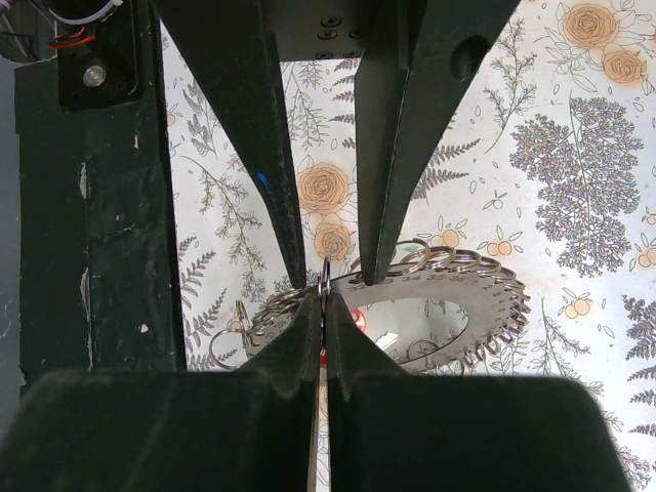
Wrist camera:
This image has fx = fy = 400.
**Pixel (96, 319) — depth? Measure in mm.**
295

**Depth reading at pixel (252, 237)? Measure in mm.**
295

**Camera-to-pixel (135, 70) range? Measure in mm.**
331

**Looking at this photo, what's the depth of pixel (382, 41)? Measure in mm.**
97

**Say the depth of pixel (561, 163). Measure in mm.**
283

